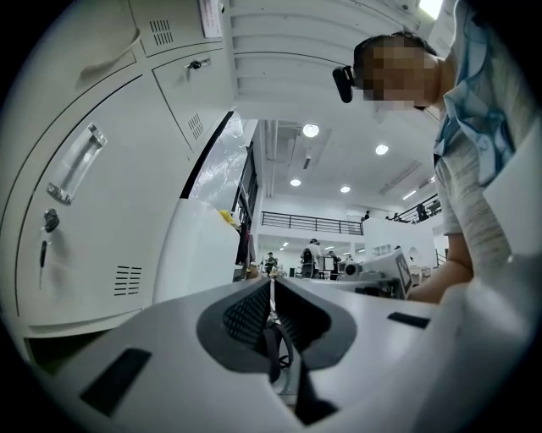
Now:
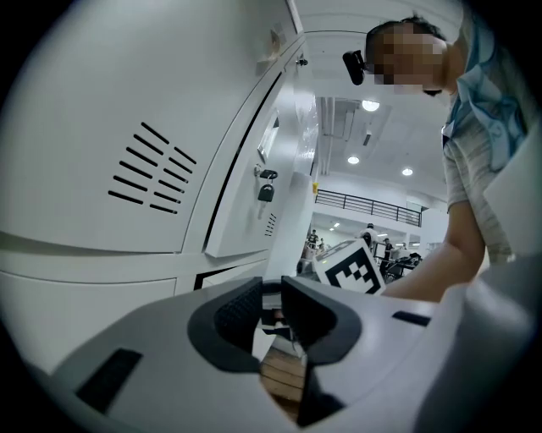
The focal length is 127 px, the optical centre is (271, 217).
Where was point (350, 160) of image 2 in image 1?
[292, 182]
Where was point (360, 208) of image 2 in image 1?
[304, 226]
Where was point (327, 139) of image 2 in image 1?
[270, 164]
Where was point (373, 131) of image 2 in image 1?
[313, 155]
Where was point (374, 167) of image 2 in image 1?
[316, 187]
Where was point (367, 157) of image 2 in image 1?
[308, 179]
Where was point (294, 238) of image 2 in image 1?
[187, 288]
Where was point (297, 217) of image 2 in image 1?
[189, 261]
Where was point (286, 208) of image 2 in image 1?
[177, 248]
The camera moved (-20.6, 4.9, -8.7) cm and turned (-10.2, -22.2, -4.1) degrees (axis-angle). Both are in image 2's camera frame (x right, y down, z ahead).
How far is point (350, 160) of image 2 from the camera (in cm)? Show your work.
Match in image 1: (292, 182)
Lens distortion: too large to triangulate
Depth by eye ~ 501.7 cm
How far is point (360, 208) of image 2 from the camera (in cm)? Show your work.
Match in image 1: (304, 226)
Lens distortion: too large to triangulate
Depth by eye ~ 564.3 cm
